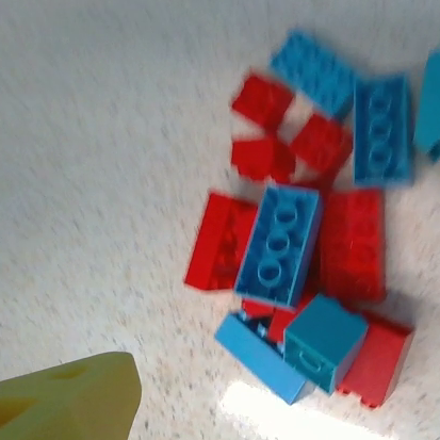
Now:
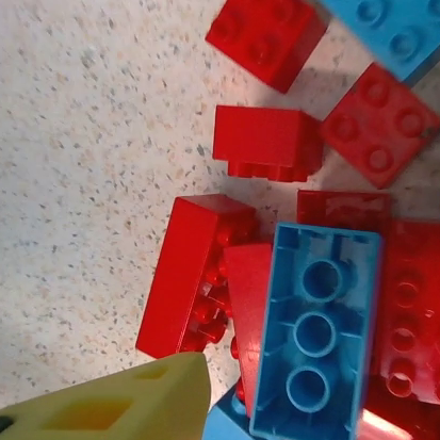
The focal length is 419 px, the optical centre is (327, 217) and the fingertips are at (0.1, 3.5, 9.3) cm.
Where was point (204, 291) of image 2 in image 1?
[223, 242]
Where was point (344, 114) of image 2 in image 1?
[301, 138]
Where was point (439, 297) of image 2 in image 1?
[355, 232]
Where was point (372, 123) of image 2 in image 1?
[314, 141]
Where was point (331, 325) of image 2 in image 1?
[287, 240]
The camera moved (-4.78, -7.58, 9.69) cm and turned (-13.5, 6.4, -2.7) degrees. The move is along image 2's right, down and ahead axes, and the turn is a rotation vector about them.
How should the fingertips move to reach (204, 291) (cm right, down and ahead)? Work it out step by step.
Same point in image 1: (223, 242)
Lens distortion: small
Corrected for the turn = (223, 242) rotated by (13.5, -6.4, 2.7) degrees = (171, 135)
Shift in y = 135 - 291 = -156 px
Pixels from centre = 135 - 217 = -82 px
Depth = (focal length * move down - pixels from centre * move ahead) / shift = (419 * (-7.58) - (-82) * 9.69) / (-156) = (-3176.02 - (-794.58)) / (-156) = -2381.44 / (-156) = 15.3 cm
Right of the camera = (x - centre x) * depth / focal length = (204 - 327) * 15.3 / 419 = -4.5 cm
Down from the camera = (y - centre y) * depth / focal length = (291 - 217) * 15.3 / 419 = 2.7 cm
Offset = (right, down, depth) - fingertips = (-4.5, 2.7, 15.3) - (0.1, 3.5, 9.3) = (-4.6, -0.8, 6.0) cm
Between the fingers? no
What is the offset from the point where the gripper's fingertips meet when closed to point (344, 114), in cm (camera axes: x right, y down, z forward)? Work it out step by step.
Same point in image 1: (301, 138)
Lens distortion: small
Corrected for the turn = (301, 138) rotated by (13.5, -6.4, 2.7) degrees = (256, 24)
Shift in y = 24 - 114 = -90 px
Pixels from centre = 24 - 217 = -193 px
Depth = (focal length * move down - pixels from centre * move ahead) / shift = (419 * (-7.58) - (-193) * 9.69) / (-90) = (-3176.02 - (-1870.17)) / (-90) = -1305.85 / (-90) = 14.5 cm
Right of the camera = (x - centre x) * depth / focal length = (344 - 327) * 14.5 / 419 = 0.6 cm
Down from the camera = (y - centre y) * depth / focal length = (114 - 217) * 14.5 / 419 = -3.6 cm
Offset = (right, down, depth) - fingertips = (0.6, -3.6, 14.5) - (0.1, 3.5, 9.3) = (0.5, -7.1, 5.2) cm
Between the fingers? no
